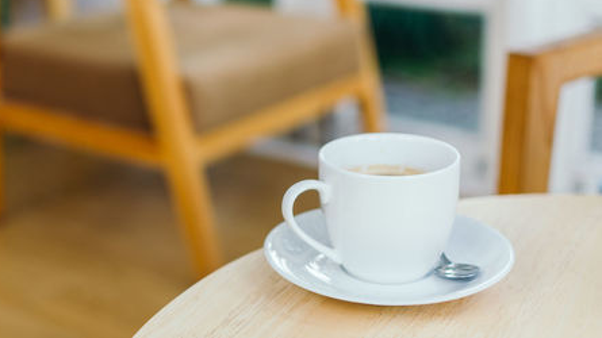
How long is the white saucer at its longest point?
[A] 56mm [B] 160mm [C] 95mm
[B]
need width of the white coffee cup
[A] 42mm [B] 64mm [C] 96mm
[C]
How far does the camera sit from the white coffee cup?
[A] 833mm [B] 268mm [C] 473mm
[A]
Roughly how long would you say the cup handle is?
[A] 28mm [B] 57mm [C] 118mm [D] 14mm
[B]
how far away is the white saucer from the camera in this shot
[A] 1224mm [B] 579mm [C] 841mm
[C]
